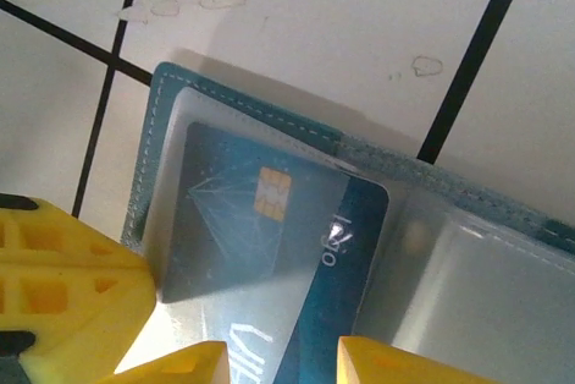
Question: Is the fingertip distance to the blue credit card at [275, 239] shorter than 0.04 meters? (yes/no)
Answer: yes

